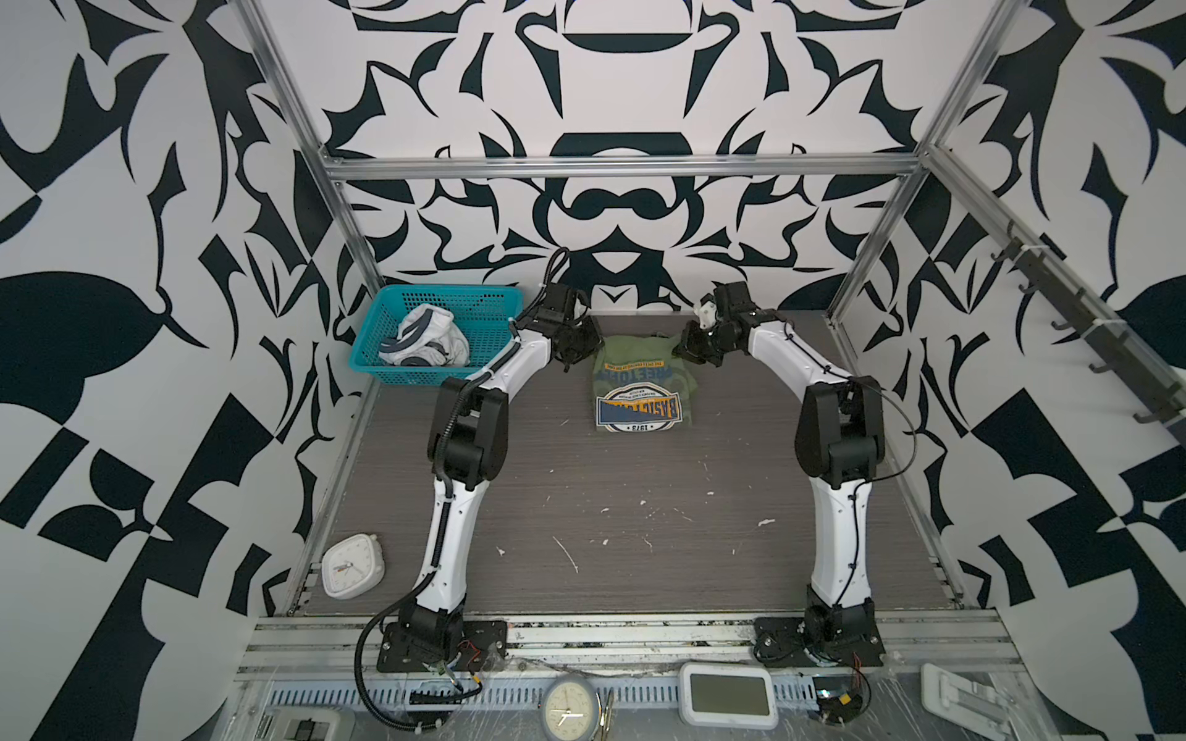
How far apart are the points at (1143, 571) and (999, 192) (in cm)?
57.8
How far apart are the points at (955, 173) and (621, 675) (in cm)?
103.4
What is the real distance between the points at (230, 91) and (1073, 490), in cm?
141.5
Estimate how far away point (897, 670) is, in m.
0.72
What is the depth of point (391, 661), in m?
0.73
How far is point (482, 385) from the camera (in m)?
0.63
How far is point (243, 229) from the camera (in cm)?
76.1
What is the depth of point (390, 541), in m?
0.86
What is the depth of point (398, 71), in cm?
83.4
